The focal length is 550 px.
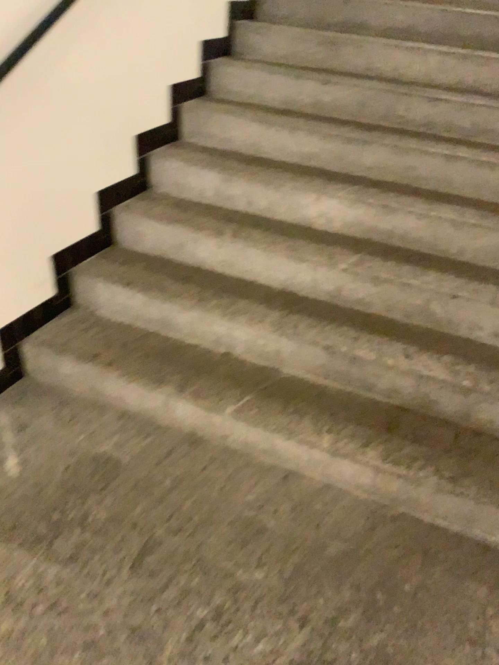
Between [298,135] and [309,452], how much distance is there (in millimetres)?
1480

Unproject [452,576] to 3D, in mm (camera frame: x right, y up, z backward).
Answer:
(568, -701, -1527)

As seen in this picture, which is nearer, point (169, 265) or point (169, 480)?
point (169, 480)

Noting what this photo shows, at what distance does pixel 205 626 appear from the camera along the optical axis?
1351 millimetres

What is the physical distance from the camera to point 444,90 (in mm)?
2566

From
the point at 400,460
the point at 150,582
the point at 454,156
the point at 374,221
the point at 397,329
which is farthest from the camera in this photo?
the point at 454,156

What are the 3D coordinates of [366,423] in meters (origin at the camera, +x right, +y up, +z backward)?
(0.39, -0.32, -1.80)

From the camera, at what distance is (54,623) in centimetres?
133

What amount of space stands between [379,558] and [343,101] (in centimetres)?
204

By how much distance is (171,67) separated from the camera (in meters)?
2.50

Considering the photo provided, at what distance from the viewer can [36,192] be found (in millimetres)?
1879

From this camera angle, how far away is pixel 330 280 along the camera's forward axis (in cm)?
208

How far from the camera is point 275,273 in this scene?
2145 mm

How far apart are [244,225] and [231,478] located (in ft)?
3.48

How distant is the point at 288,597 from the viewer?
1.43 m

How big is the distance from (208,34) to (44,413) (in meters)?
2.07

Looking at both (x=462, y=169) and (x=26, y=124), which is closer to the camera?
(x=26, y=124)

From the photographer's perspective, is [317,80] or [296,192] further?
[317,80]

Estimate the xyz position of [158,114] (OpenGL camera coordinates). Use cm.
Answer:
(-41, 96, -248)

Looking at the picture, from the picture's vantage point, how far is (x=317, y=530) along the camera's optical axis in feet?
5.30

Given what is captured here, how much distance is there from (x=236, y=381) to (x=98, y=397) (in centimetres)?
51

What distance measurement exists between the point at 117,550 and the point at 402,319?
125cm

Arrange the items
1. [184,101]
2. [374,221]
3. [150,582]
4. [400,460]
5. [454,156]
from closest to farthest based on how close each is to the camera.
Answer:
[150,582]
[400,460]
[374,221]
[454,156]
[184,101]
